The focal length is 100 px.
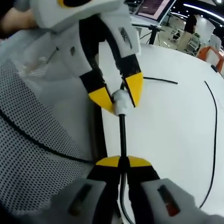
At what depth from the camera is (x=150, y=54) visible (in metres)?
0.39

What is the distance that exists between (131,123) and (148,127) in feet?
0.13

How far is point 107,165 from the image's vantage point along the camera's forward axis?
0.275 ft

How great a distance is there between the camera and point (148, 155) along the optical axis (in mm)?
182

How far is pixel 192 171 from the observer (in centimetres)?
15.0

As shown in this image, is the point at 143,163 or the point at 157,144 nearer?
the point at 143,163

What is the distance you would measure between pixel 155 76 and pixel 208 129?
273 millimetres

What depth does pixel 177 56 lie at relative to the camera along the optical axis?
0.44m

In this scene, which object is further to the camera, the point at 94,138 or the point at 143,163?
the point at 94,138

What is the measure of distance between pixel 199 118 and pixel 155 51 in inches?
16.02

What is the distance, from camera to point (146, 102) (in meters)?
0.25

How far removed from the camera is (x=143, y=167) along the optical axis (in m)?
0.08

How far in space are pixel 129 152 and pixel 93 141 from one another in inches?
3.14

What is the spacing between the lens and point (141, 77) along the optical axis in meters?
0.10

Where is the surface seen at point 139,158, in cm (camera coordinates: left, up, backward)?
(-2.9, -5.2, -9.6)

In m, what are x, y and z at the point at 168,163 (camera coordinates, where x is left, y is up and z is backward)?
(-0.122, -0.115, -0.170)

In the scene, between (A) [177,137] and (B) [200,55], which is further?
(B) [200,55]
